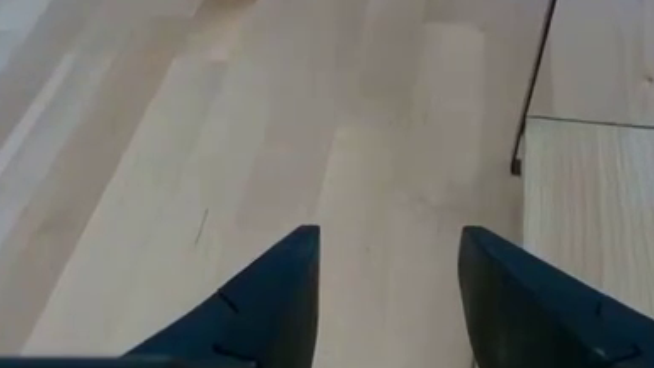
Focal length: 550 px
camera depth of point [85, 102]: 41.0 cm.
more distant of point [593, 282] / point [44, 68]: Point [44, 68].
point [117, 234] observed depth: 34.0 cm.
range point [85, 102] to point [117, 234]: 12.6 cm.
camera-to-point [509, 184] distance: 33.1 cm.
